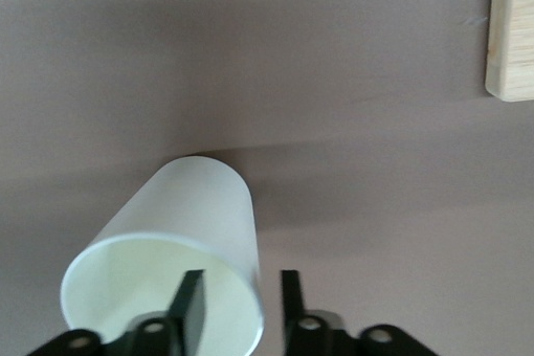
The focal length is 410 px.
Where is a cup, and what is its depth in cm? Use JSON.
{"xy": [187, 220], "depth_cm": 14.9}
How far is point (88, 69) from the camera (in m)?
0.192
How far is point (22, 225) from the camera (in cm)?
23.0
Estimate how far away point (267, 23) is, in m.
0.181
